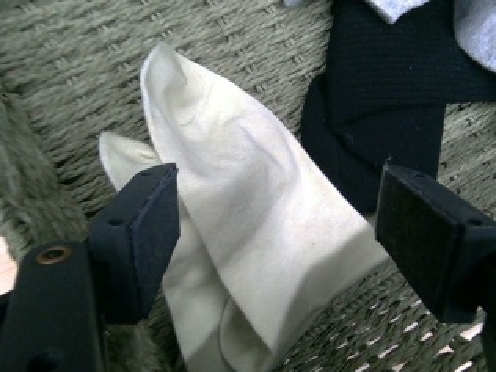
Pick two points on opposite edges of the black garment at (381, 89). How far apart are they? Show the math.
Physical size ≈ 9.6 cm
Endpoints: (301, 139), (455, 45)
Size in pixels = √((455 - 301)² + (139 - 45)²) = 180 px
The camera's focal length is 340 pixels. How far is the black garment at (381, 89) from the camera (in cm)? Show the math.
Distance from the camera = focal length · physical size / size in pixels = 340 · 9.6 / 180 = 18.1 cm
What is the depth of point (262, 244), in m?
0.16
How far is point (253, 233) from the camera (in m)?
0.16
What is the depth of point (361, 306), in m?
0.18
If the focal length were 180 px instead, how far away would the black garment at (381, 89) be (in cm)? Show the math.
Distance from the camera = focal length · physical size / size in pixels = 180 · 9.6 / 180 = 9.6 cm
